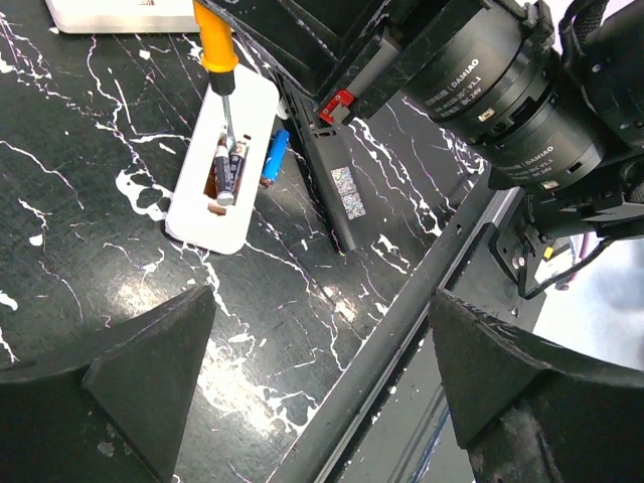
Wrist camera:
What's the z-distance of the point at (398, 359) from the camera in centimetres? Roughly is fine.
33
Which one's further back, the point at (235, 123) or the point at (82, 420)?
point at (235, 123)
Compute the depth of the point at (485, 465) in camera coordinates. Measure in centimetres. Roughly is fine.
10
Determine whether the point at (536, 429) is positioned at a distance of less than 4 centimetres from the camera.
no
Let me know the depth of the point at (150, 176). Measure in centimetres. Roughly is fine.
24
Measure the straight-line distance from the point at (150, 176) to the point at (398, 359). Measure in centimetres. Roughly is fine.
24
